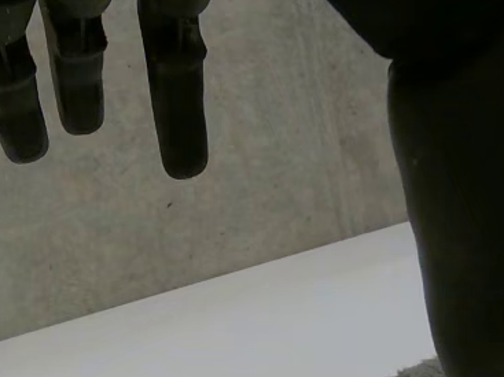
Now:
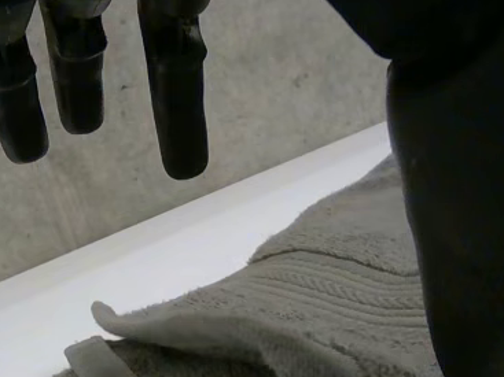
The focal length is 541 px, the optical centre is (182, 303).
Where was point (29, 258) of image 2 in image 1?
[305, 240]
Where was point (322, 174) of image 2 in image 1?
out of view
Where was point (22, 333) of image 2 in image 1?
[333, 313]
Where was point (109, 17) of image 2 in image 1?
out of view
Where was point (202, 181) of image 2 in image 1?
hidden
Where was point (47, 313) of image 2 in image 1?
[352, 297]
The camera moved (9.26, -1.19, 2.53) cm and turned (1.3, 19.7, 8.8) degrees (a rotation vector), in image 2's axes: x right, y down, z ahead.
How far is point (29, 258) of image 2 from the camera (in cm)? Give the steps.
Same point in image 1: (305, 240)
Lens distortion: small
With the camera's turn undone = (305, 240) rotated by (-1.3, -19.7, -8.8) degrees = (107, 250)
Parallax in x = 107 − 29 = 78 px
Pixels from centre = 107 − 182 = -75 px
Depth = (focal length × move right − pixels from centre × move ahead) ÷ parallax = (541 × 9.26 − (-75) × 2.53) ÷ 78 = (5009.66 − (-189.75)) ÷ 78 = 5199.41 ÷ 78 = 66.7 cm
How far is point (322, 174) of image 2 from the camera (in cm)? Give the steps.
Same point in image 1: out of view, so can't triangulate
Depth ≈ 66.6 cm
